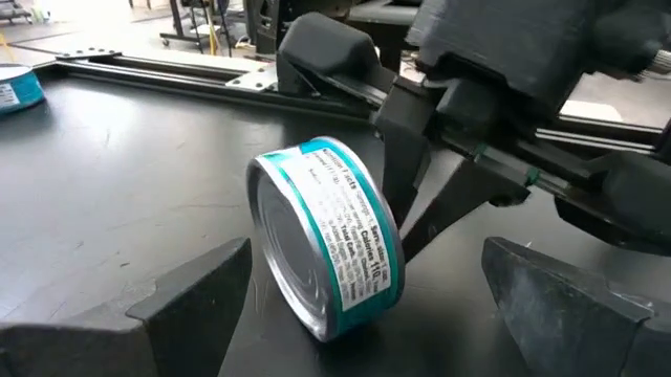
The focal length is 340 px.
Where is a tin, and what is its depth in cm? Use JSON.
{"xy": [327, 251], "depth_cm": 11.5}
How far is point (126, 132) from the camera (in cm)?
32.8
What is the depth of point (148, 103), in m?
0.390
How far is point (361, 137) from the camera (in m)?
0.324
